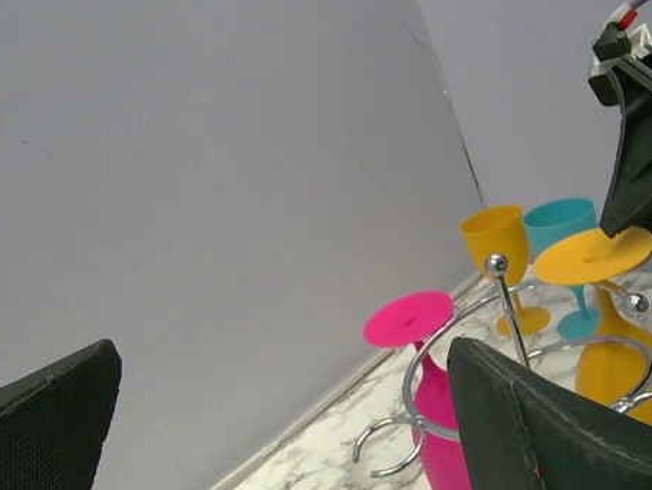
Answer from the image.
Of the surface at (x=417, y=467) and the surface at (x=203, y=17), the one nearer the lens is the surface at (x=417, y=467).
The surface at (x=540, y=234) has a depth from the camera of 68.1 centimeters.
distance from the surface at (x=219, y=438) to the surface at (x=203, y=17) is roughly 55.0 centimeters
